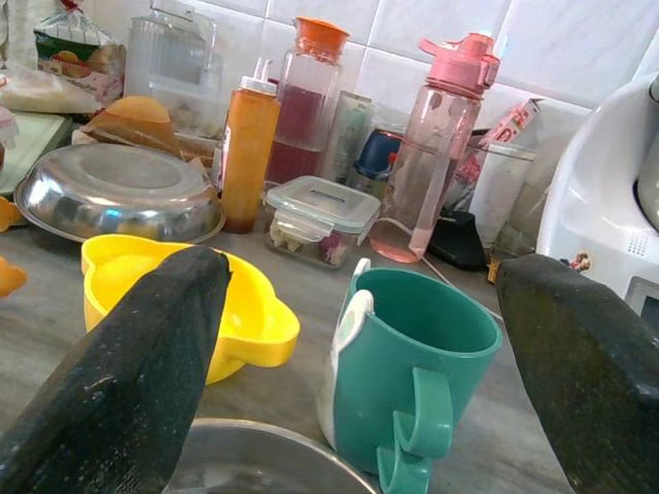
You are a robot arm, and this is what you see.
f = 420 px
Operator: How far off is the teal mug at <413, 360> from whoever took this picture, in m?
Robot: 0.181 m
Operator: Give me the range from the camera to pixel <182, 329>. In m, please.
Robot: 0.069 m
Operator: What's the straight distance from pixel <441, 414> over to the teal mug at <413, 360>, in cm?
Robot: 2.4 cm
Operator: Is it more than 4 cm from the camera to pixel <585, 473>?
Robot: yes
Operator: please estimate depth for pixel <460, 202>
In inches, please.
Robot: 22.9 in
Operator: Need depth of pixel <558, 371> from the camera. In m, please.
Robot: 0.075 m
